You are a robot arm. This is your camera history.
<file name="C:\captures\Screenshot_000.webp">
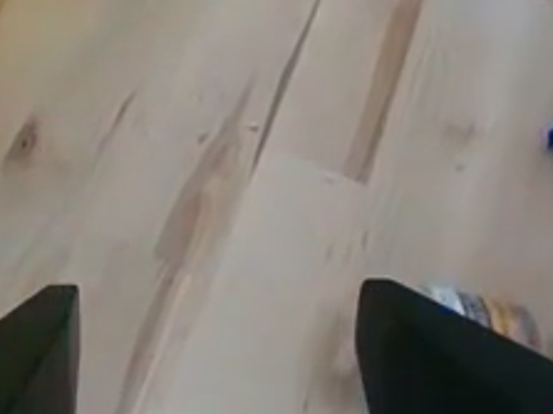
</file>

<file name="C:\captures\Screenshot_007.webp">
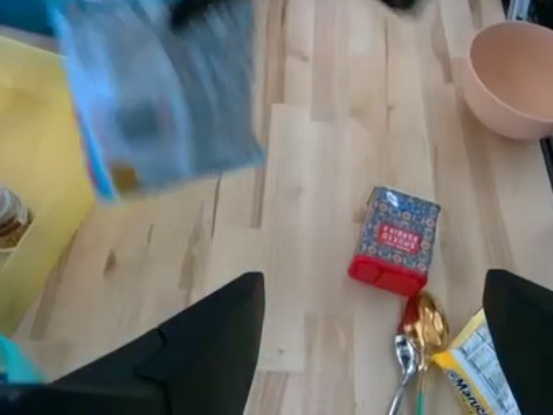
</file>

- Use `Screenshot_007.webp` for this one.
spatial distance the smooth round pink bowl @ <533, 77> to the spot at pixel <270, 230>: 14 in
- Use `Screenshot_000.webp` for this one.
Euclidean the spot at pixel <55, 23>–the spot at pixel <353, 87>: 5 in
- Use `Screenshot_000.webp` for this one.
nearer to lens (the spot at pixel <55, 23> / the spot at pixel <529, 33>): the spot at pixel <55, 23>
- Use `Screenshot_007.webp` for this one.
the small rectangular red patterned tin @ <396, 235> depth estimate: 15 in
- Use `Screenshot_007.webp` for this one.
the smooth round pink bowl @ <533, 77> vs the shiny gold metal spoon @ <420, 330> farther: the smooth round pink bowl
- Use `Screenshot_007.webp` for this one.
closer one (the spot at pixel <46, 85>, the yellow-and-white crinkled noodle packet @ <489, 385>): the yellow-and-white crinkled noodle packet @ <489, 385>
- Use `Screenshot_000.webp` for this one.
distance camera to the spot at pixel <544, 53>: 15 in
